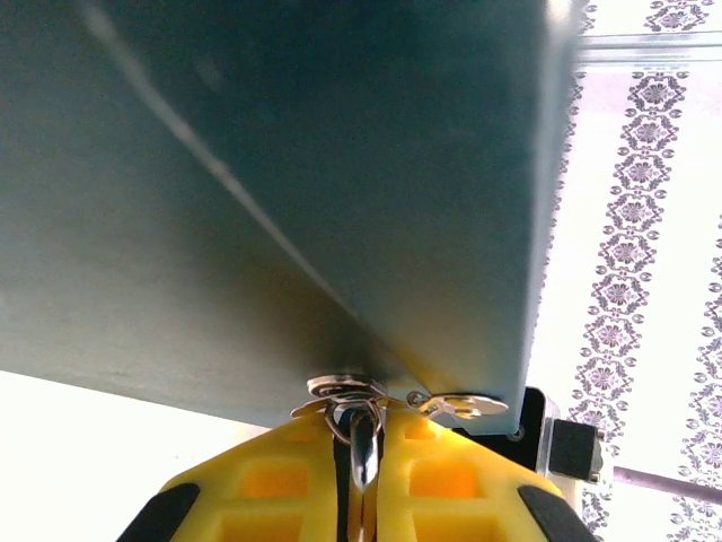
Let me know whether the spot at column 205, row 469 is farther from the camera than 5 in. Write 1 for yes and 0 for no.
0
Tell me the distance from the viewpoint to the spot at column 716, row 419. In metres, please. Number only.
0.552
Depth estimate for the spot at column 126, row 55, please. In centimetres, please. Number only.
3.4
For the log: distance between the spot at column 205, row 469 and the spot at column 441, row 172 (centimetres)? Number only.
5.6
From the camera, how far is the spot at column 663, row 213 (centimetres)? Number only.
61.2
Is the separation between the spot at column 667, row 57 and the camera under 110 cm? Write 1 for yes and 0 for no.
1
